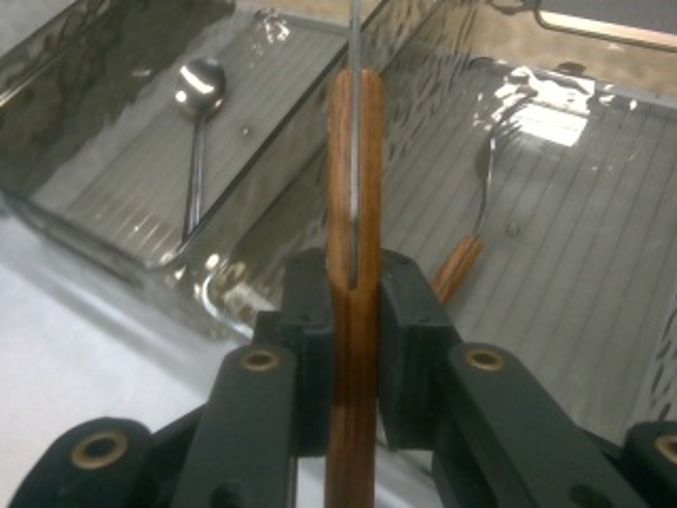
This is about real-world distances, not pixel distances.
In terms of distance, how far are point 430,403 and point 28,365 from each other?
0.764 ft

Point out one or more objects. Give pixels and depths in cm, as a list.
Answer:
- wooden-handled knife (356, 212): 9.4 cm

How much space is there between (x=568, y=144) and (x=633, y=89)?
0.194 ft

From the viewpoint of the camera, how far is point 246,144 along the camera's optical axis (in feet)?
0.964

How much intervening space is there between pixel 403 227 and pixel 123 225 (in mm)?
165

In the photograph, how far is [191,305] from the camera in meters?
0.192

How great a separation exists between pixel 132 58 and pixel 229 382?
306mm

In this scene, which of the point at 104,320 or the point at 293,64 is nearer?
the point at 104,320

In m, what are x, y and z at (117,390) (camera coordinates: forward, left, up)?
(0.217, 0.109, -0.067)

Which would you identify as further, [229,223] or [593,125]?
[593,125]

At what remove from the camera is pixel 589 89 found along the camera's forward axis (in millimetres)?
292

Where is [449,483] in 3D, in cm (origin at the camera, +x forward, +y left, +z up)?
(7.2, -1.7, -3.6)

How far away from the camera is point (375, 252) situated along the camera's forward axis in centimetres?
9.4

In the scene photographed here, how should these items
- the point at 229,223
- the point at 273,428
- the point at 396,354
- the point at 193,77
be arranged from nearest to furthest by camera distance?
the point at 273,428 < the point at 396,354 < the point at 229,223 < the point at 193,77

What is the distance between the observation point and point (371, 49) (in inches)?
8.44

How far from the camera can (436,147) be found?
10.98 inches

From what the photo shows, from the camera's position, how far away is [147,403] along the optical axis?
8.36 inches

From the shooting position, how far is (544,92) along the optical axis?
295mm
